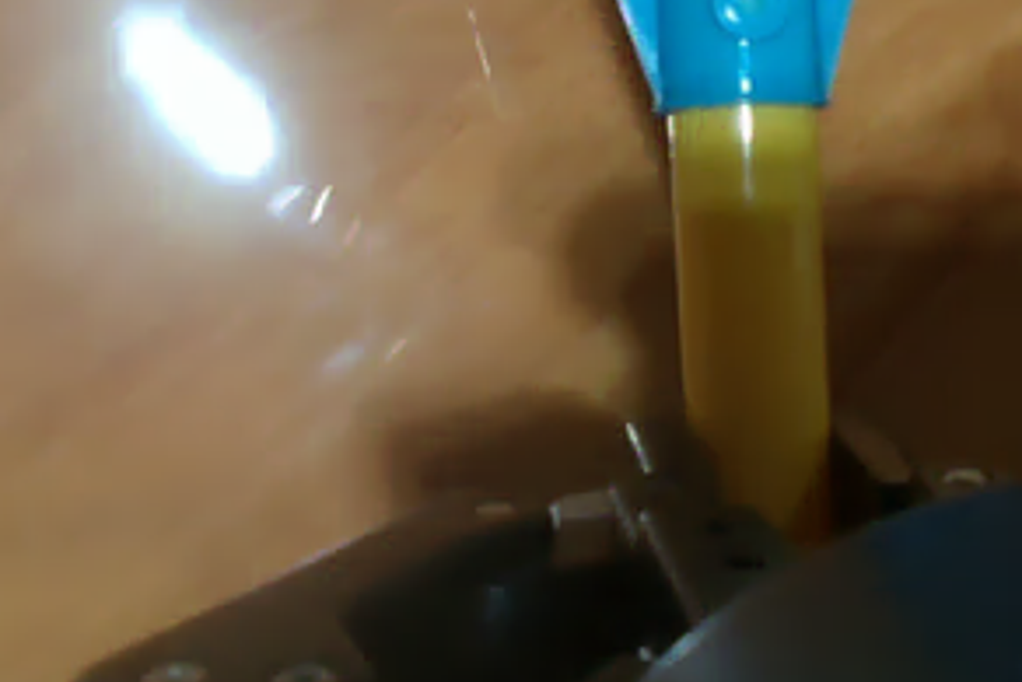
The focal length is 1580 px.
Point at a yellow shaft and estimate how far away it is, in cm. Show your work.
Pixel: (743, 148)
Opposite edges: (681, 326), (825, 321)
Size in pixels = sqrt((825 - 681)^2 + (326 - 321)^2) = 144 px
Real size ≈ 1.5 cm
Distance from the camera = focal length * real size / size in pixels = 1580 * 1.5 / 144 = 16.5 cm
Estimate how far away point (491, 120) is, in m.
0.309
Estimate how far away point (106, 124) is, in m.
0.304
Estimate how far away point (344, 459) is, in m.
0.307
